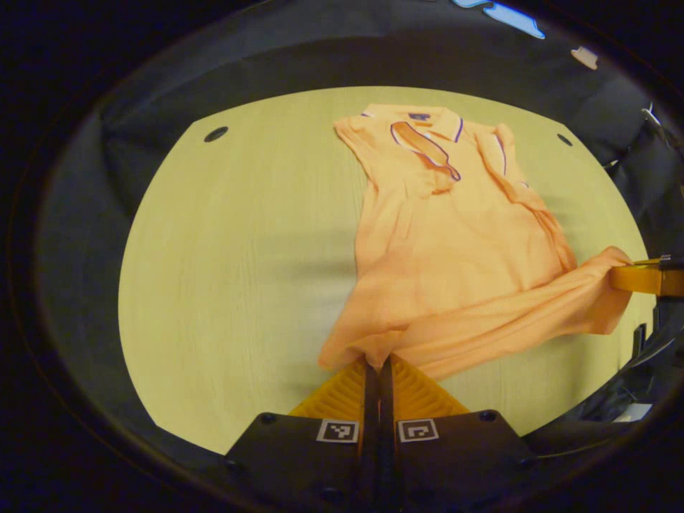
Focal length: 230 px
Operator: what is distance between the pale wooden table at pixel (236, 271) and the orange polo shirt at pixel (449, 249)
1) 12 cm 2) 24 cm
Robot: 2
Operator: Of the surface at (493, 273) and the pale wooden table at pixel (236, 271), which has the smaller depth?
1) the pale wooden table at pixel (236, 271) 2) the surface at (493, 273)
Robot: 2
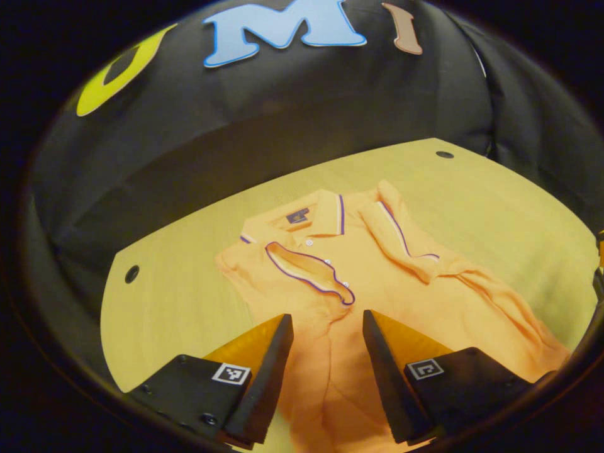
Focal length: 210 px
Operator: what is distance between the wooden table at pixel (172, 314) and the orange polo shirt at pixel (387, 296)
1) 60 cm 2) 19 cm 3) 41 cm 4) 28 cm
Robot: 4
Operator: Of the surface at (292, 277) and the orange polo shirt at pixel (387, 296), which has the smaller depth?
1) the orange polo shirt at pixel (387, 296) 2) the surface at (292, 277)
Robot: 1
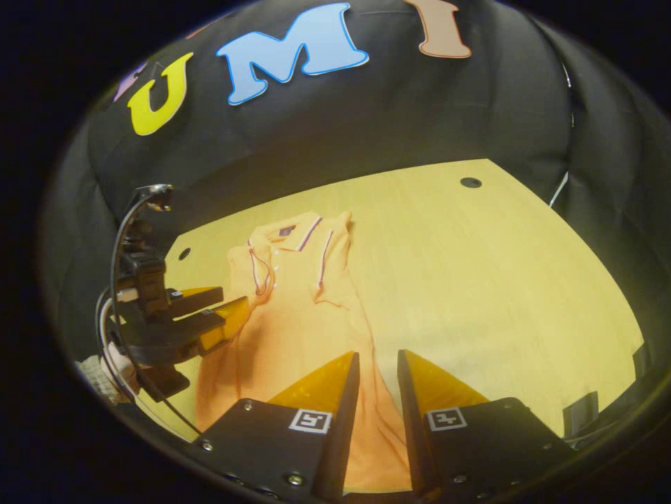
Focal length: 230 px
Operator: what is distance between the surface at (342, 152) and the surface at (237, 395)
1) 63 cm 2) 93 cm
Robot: 1
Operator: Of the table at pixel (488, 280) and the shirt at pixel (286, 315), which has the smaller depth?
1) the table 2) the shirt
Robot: 1
